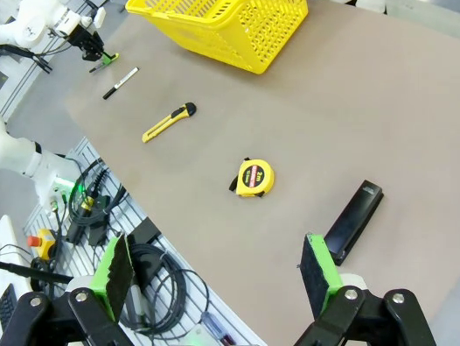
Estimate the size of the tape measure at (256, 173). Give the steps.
Actual size: about 6.6 cm
Opposite edges: (245, 196), (264, 160)
Apparent size = sqrt((264 - 245)^2 + (196 - 160)^2) = 41 px
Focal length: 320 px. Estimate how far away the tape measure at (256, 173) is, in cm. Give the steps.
Distance = focal length * actual size / apparent size = 320 * 6.6 / 41 = 51.5 cm
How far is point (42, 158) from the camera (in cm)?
90.4
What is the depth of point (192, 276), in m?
0.656
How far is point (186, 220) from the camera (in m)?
0.557
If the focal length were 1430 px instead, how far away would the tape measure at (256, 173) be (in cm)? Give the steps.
Distance = focal length * actual size / apparent size = 1430 * 6.6 / 41 = 230.2 cm
